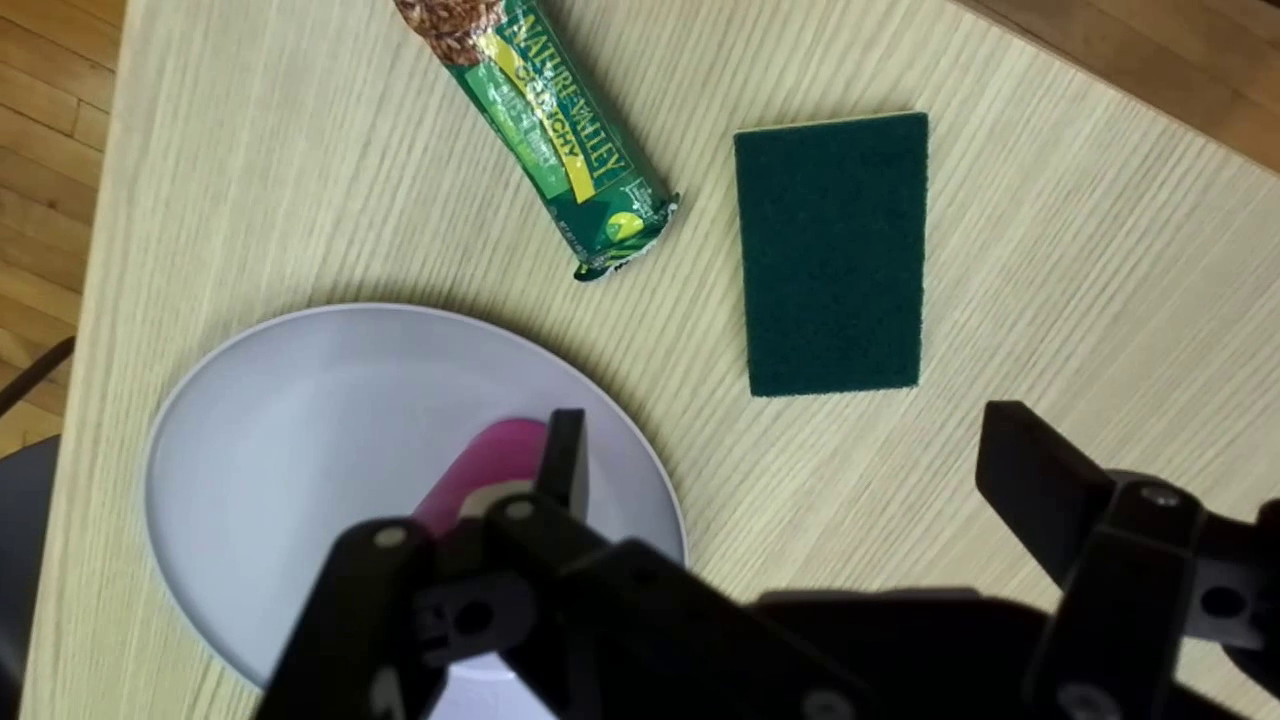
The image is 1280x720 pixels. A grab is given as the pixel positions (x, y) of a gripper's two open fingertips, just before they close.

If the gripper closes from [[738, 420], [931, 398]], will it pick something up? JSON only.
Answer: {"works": false, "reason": "misses"}

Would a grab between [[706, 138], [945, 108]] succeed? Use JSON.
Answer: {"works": false, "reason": "off_balance"}

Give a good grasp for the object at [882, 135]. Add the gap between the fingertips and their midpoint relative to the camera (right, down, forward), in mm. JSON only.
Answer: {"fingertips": [[716, 269], [940, 249]], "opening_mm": 90, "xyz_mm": [74, -42, 300]}

